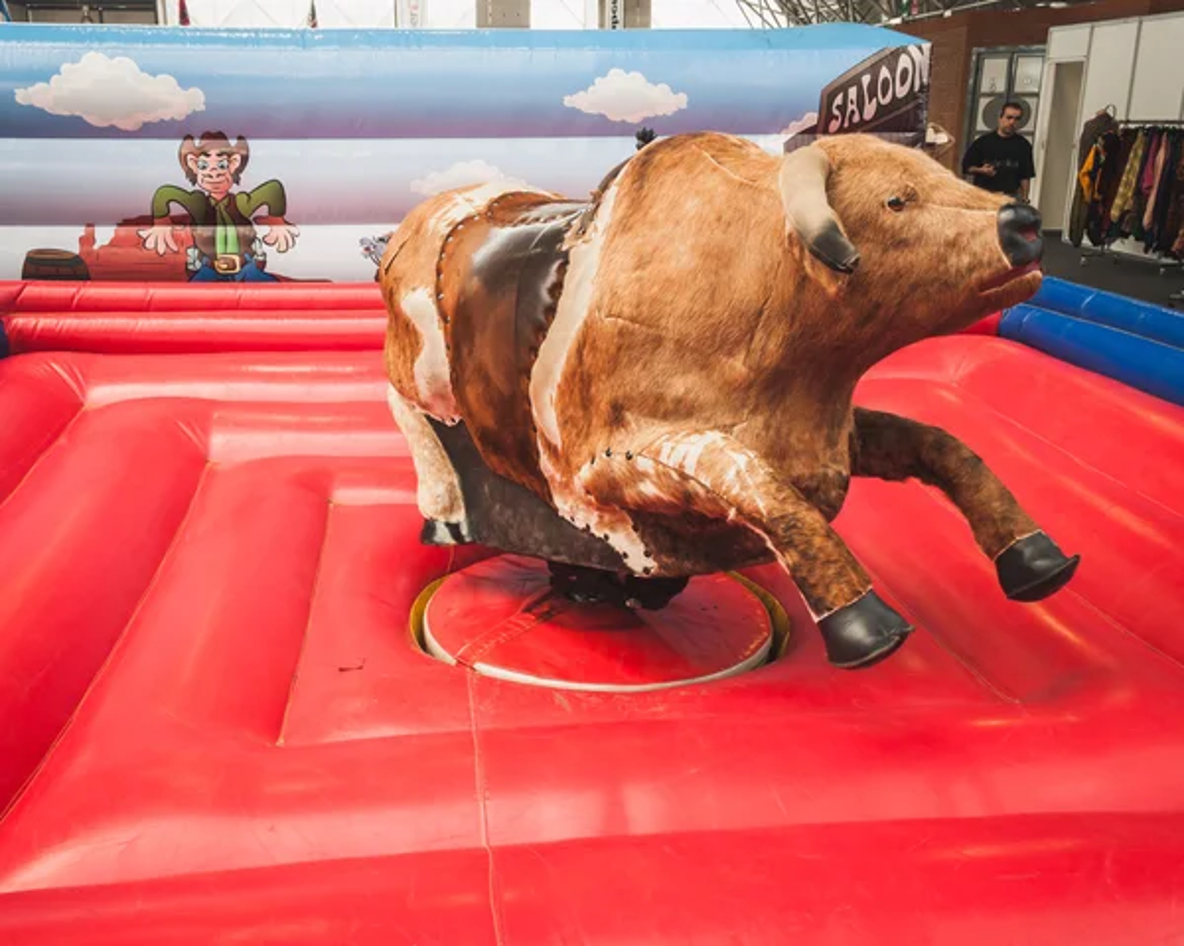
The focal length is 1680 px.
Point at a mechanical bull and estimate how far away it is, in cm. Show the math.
Position in the image: (701, 364)
Opposite edges: (387, 370), (1033, 293)
Apparent size = √((1033 − 387)² + (370 − 293)²) = 651 px
Actual size ≈ 159.6 cm
Distance from the camera = focal length × actual size / apparent size = 1680 × 159.6 / 651 = 411.9 cm
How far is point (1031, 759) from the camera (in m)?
4.193
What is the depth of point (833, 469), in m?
4.204
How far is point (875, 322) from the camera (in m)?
3.988
